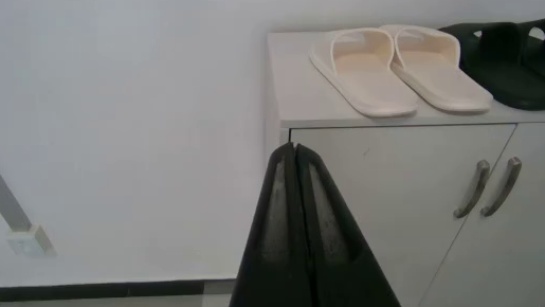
[INFO] camera depth of pixel column 23, row 38: 49 cm
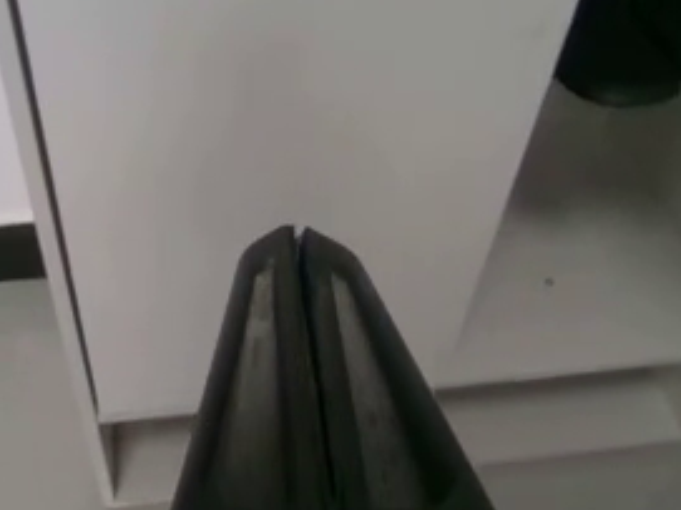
[INFO] camera depth of pixel column 204, row 257: 38 cm
